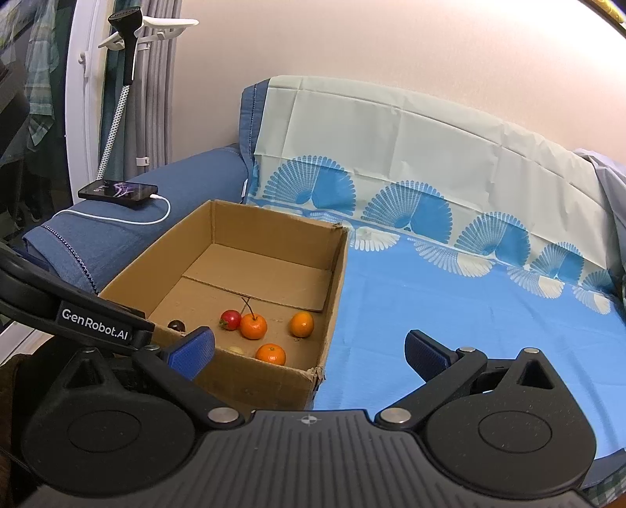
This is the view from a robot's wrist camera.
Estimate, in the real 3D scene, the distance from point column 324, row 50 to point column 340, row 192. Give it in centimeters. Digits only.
51.0

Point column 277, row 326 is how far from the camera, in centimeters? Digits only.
44.9

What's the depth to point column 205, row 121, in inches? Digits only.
40.2

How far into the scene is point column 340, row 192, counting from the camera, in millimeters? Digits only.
829

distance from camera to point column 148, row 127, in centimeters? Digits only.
90.7

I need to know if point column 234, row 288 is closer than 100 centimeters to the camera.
yes

